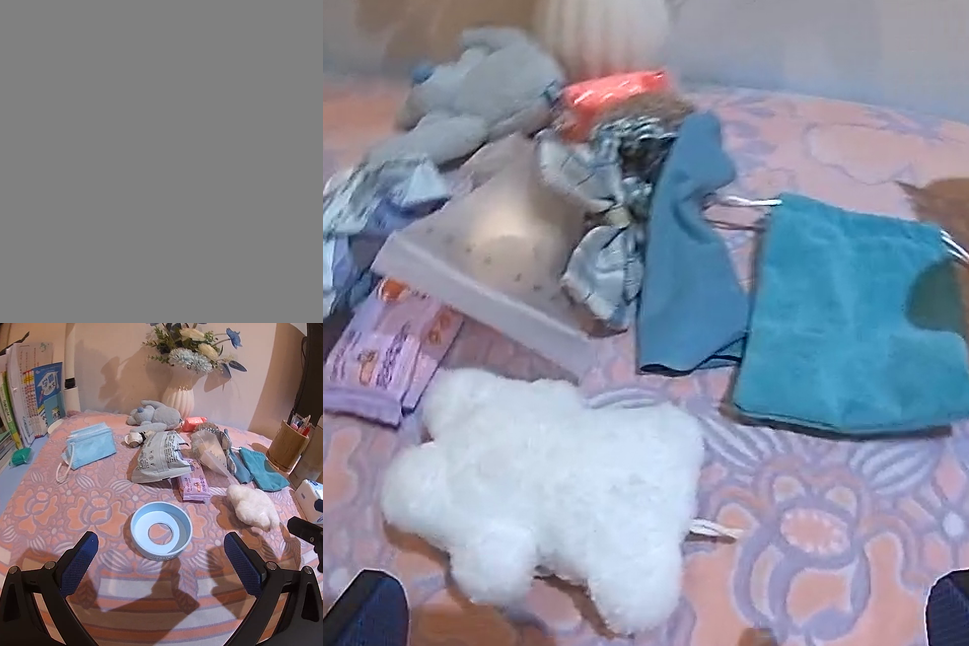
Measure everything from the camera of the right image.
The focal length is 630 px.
**What depth does the camera see the fluffy white toy @ column 545, row 485 at (cm)? Leave out the unit.**
15.5

**Planning a pinch grasp on the fluffy white toy @ column 545, row 485: how wide is it (cm)? Leave out the unit.**
8.4

